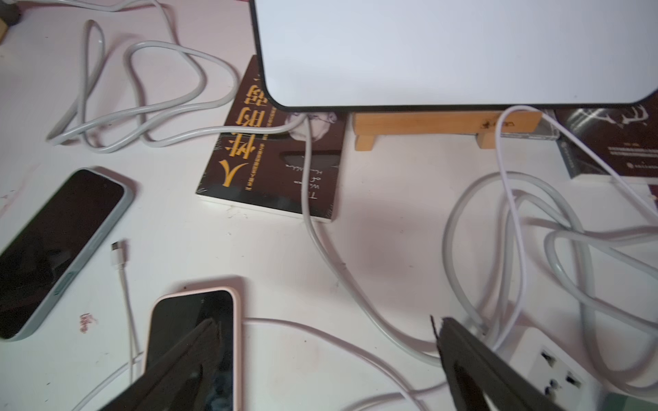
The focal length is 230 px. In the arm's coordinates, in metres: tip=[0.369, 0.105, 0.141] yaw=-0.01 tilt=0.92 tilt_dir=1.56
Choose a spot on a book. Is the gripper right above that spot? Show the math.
Book: at (252, 174)
Where the gripper would land: (324, 326)
Error right in the image ~ -0.079 m
Error up in the image ~ 0.137 m
Image right, in the arm's axes = (cos(yaw), sin(yaw)) = (cos(-0.01), sin(-0.01)) = (1.000, -0.010)
Image up, in the arm's axes = (-sin(yaw), cos(yaw)) = (0.010, 1.000)
Move = error right * image right + error up * image up = -0.079 * (1.000, -0.010) + 0.137 * (0.010, 1.000) = (-0.078, 0.138) m
Goal = tip + move = (0.369, 0.105) + (-0.078, 0.138) = (0.291, 0.243) m
Distance to move = sqrt((-0.078)**2 + 0.138**2) = 0.159 m
Lined up (within 0.02 m)? 0.159 >= 0.02, so no
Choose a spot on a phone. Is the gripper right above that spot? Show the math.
Phone: at (81, 197)
Where the gripper would land: (324, 326)
Error right in the image ~ -0.255 m
Error up in the image ~ 0.109 m
Image right, in the arm's axes = (cos(yaw), sin(yaw)) = (cos(-0.01), sin(-0.01)) = (1.000, -0.010)
Image up, in the arm's axes = (-sin(yaw), cos(yaw)) = (0.010, 1.000)
Move = error right * image right + error up * image up = -0.255 * (1.000, -0.010) + 0.109 * (0.010, 1.000) = (-0.254, 0.112) m
Goal = tip + move = (0.369, 0.105) + (-0.254, 0.112) = (0.115, 0.217) m
Distance to move = sqrt((-0.254)**2 + 0.112**2) = 0.278 m
Lined up (within 0.02 m)? 0.278 >= 0.02, so no
